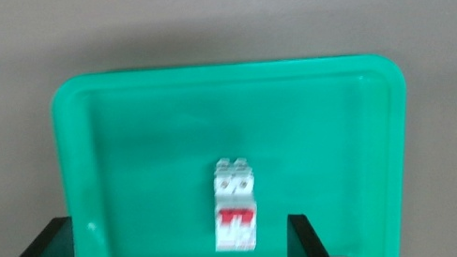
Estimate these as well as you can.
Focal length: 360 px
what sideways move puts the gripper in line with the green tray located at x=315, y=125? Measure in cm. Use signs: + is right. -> +12.7
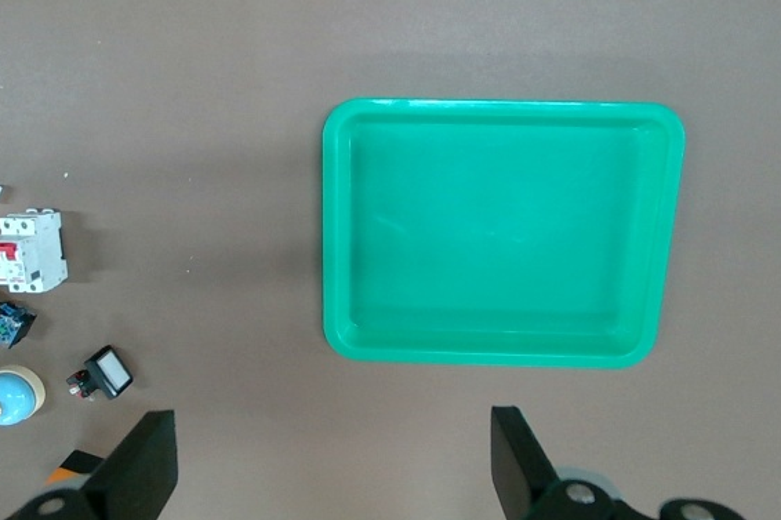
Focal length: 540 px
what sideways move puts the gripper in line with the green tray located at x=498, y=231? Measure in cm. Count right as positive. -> +14.5
